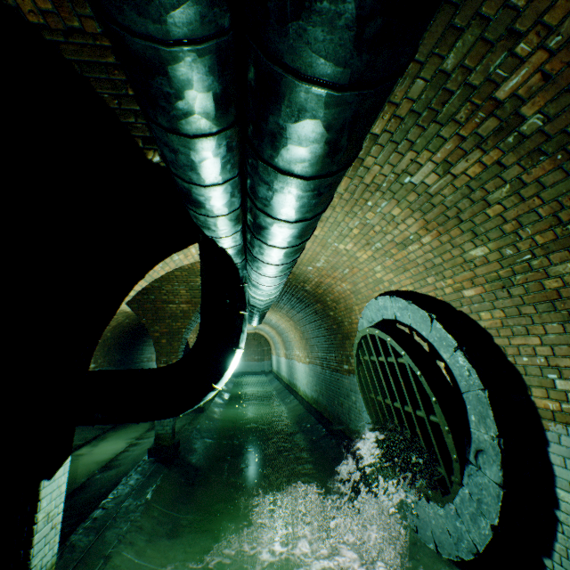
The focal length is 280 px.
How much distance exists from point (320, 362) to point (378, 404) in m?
5.37

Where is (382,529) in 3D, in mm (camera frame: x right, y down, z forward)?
(1509, 3783, 4410)

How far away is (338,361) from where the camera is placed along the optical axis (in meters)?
8.21

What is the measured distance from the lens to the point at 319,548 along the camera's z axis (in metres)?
4.44

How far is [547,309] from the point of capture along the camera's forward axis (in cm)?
241

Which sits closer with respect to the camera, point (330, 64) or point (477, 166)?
point (330, 64)

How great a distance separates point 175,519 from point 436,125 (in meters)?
6.65

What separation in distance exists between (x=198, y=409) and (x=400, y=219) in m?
11.7

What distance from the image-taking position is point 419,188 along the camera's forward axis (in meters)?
2.72

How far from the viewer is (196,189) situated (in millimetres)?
2141

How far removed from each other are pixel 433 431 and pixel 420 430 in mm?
307

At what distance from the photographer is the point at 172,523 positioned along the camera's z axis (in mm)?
4789

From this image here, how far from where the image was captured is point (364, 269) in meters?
4.68

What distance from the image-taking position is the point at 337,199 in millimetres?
3436

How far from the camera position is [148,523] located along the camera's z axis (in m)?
4.55

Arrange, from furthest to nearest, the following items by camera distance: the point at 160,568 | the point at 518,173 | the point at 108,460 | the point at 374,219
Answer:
the point at 108,460 → the point at 160,568 → the point at 374,219 → the point at 518,173

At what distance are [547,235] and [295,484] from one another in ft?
22.4

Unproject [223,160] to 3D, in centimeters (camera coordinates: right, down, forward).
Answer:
(-40, -82, 188)

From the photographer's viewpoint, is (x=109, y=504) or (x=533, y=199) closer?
(x=533, y=199)

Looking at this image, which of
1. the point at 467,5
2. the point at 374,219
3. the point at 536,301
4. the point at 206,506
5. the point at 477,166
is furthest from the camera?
the point at 206,506

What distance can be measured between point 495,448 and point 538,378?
791 mm

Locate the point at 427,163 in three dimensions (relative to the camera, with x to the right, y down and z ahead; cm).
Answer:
(122, -104, 244)

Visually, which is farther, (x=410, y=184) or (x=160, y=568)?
(x=160, y=568)
